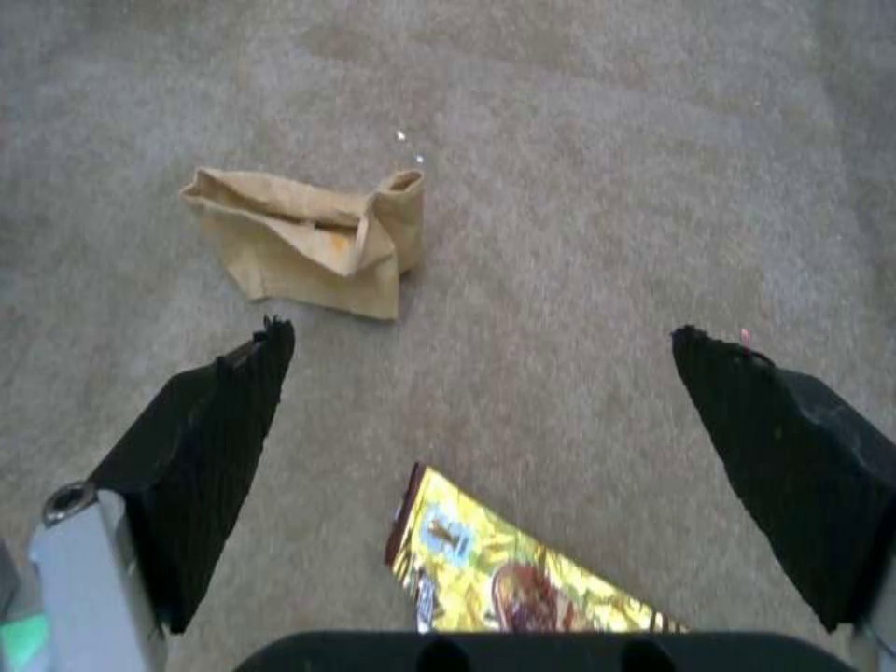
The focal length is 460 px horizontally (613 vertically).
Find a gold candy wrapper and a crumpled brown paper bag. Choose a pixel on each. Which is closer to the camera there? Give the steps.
Gold candy wrapper: pixel (505, 568), depth ≈ 26.7 cm
Crumpled brown paper bag: pixel (309, 237), depth ≈ 31.0 cm
Depths: 26.7 < 31.0
Answer: gold candy wrapper
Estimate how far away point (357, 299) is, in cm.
33.9
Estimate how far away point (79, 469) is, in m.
0.308
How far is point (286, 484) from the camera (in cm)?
30.4
